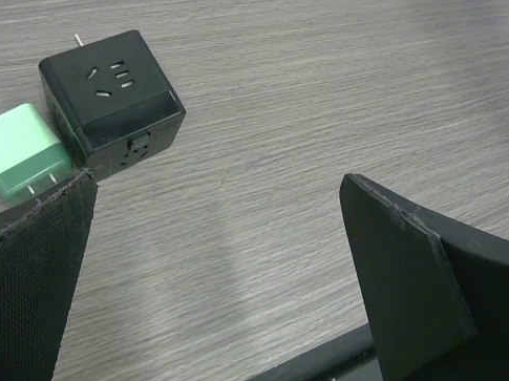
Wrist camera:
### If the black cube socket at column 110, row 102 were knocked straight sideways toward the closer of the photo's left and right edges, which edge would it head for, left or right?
left

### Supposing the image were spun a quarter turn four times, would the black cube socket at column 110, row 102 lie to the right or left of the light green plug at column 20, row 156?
right

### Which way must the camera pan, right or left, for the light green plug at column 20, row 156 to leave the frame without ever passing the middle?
right

